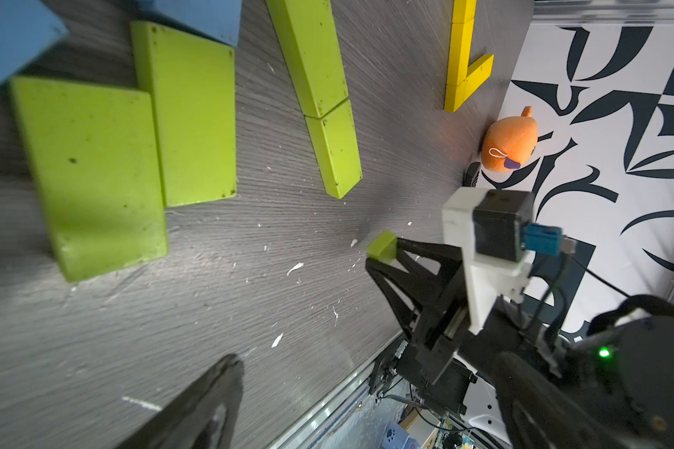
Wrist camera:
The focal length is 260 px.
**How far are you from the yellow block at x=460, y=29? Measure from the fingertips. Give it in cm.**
around 32.9 cm

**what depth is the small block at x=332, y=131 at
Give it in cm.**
around 16.7 cm

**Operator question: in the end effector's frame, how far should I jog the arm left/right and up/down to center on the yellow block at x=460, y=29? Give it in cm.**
right by 10.5 cm and up by 13.3 cm

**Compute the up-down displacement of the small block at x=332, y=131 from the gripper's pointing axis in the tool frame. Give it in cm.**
up by 6.1 cm

